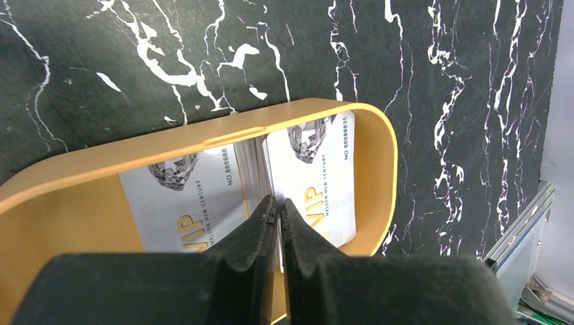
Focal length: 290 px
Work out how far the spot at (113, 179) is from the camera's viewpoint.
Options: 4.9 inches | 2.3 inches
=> 4.9 inches
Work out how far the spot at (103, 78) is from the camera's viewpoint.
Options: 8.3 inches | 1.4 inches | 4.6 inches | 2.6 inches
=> 4.6 inches
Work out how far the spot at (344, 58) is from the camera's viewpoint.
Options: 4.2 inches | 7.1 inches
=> 7.1 inches
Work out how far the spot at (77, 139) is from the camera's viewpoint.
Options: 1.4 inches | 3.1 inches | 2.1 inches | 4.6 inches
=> 4.6 inches
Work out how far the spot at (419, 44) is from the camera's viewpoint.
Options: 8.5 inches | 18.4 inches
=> 8.5 inches
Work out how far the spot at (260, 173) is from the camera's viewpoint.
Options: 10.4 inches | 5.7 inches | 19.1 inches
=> 5.7 inches
